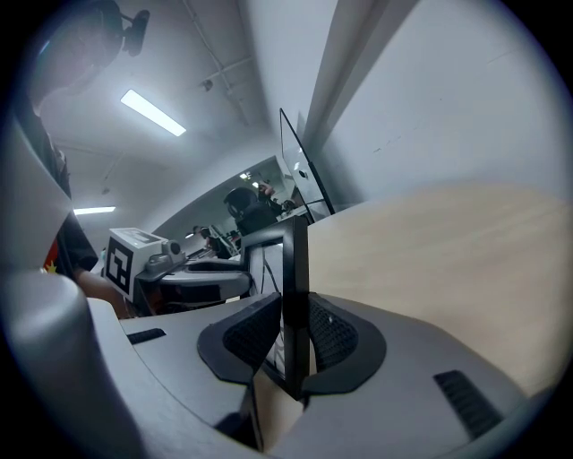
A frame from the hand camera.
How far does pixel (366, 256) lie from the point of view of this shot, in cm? Estimated at 24.2cm.
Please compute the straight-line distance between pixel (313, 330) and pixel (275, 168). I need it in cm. Roughly 377.6cm in a straight line.
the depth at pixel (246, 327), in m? I'd estimate 0.068m.
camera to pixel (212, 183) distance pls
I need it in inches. Depth: 107.4in.
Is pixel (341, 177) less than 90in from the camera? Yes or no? Yes
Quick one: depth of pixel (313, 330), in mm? Maybe 90mm.
